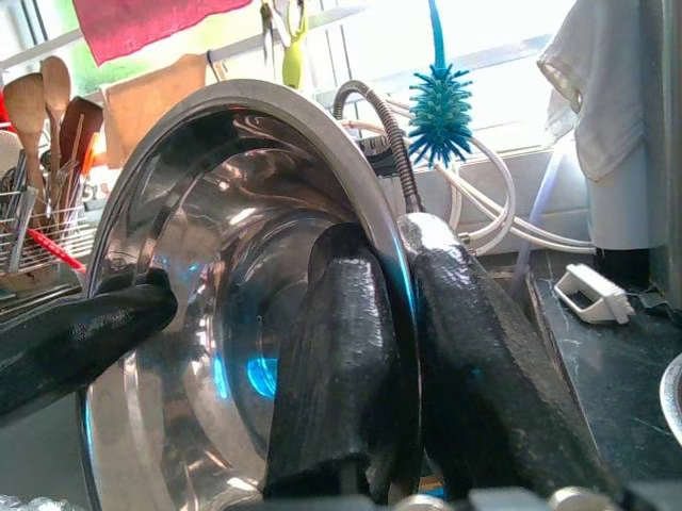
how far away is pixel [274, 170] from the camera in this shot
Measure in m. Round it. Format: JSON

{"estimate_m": 0.15}

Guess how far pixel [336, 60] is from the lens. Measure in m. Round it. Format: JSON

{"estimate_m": 0.64}

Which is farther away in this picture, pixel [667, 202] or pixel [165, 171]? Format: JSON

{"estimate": "pixel [667, 202]"}

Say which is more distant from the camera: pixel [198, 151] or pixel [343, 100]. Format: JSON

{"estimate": "pixel [343, 100]"}

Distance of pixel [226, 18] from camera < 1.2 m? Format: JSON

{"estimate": true}

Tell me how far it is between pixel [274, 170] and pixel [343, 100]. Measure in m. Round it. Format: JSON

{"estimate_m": 0.40}

